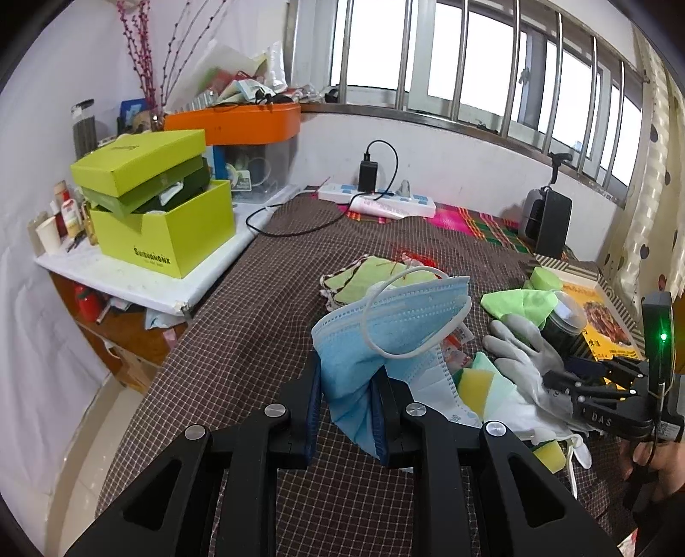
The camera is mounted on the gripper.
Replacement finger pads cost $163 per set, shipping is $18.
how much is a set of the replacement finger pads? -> $163 per set
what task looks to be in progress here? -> It looks like items are being picked up from a cluttered, cloth-covered table with a gripper.
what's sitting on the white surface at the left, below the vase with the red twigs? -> A lime green box with its lid raised
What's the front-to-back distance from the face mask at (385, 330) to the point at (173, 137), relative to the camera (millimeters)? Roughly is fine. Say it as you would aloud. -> One hundred fifty-nine millimetres.
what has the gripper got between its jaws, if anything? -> It's holding a light blue disposable face mask by the look of it.
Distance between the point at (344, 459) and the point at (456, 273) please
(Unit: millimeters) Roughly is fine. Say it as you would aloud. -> Three hundred millimetres.
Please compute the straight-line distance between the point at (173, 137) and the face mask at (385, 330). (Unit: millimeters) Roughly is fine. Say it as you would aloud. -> Three hundred sixty millimetres.
